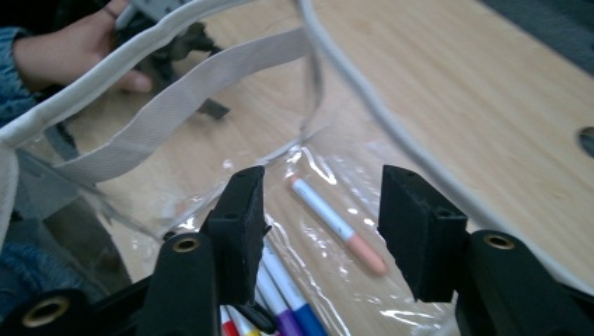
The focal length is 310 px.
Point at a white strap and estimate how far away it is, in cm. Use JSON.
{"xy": [258, 55], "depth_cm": 22.1}
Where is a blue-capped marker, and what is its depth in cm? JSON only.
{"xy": [308, 321], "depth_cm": 26.4}
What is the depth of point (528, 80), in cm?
39.9
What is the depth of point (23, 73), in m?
0.306
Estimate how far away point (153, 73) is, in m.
0.319
